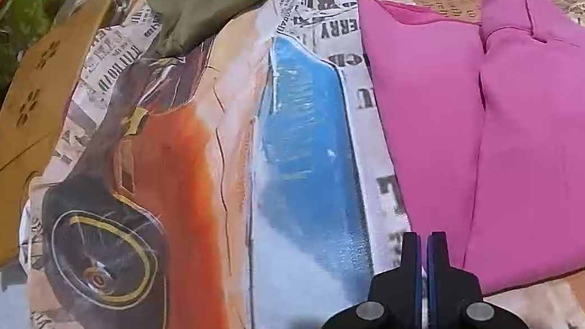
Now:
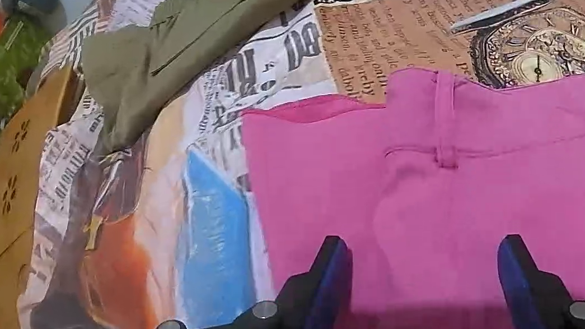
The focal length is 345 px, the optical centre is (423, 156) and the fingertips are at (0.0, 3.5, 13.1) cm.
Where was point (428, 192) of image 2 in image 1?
[527, 54]
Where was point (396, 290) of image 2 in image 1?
[504, 121]
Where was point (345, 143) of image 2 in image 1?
[441, 33]
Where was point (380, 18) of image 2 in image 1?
out of view
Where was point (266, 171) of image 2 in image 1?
[372, 41]
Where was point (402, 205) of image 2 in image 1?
[507, 61]
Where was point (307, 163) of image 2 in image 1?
[408, 40]
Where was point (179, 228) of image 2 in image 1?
[261, 91]
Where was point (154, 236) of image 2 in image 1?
[221, 110]
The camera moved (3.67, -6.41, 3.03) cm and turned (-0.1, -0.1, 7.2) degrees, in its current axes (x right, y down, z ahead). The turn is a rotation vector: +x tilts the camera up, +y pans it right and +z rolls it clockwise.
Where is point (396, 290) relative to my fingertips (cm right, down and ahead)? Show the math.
Match in image 1: (504, 121)
Lens distortion: small
Corrected for the turn = (504, 121) rotated by (0.1, 0.1, -7.2) degrees = (500, 110)
Disparity in y = 110 - 290 = -180 px
Pixels from centre = 110 - 156 = -46 px
Depth = (focal length · move down - pixels from centre · move ahead) / disparity = (345 · (-6.41) - (-46) · 3.03) / (-180) = (-2211.45 - (-139.38)) / (-180) = -2072.07 / (-180) = 11.5 cm
Right of the camera ≈ -1.0 cm
Down from the camera ≈ 4.7 cm
Offset = (right, down, depth) - fingertips = (-1.0, 4.7, 11.5) - (0.0, 3.5, 13.1) = (-1.0, 1.2, -1.6) cm
Between the fingers? yes
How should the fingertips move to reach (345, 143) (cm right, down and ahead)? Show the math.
Match in image 1: (441, 33)
Lens distortion: small
Corrected for the turn = (441, 33) rotated by (0.1, 0.1, -7.2) degrees = (426, 31)
Disparity in y = 31 - 143 = -112 px
Pixels from centre = 31 - 156 = -125 px
Depth = (focal length · move down - pixels from centre · move ahead) / disparity = (345 · (-6.41) - (-125) · 3.03) / (-112) = (-2211.45 - (-378.75)) / (-112) = -1832.7 / (-112) = 16.4 cm
Right of the camera = (x - centre x) · depth / focal length = (345 - 423) · 16.4 / 345 = -3.7 cm
Down from the camera = (y - centre y) · depth / focal length = (143 - 156) · 16.4 / 345 = -0.6 cm
Offset = (right, down, depth) - fingertips = (-3.7, -0.6, 16.4) - (0.0, 3.5, 13.1) = (-3.7, -4.1, 3.3) cm
Between the fingers? no
